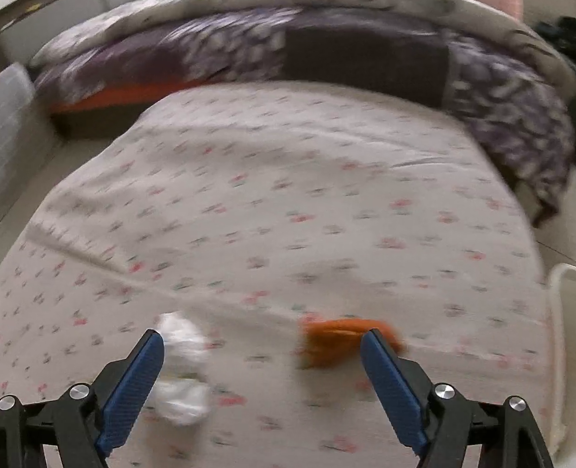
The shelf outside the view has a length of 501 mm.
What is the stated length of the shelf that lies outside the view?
501 mm
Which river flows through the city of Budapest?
The Danube
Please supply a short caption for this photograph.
Gripper facing two small objects
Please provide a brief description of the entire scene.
A pale surface with a small floral pattern holds a blurry white object and a blurry orange object. Two blue gripper fingers with black mounts extend from the bottom edge. Dark, floral-patterned material is visible in the background, and part of a pale item appears at the right edge.
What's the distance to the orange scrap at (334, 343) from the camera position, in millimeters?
approximately 162 mm
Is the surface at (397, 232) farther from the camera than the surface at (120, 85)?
no
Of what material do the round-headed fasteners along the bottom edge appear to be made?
The fasteners appear to be made of metal.
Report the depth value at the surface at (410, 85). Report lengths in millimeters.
approximately 367 mm
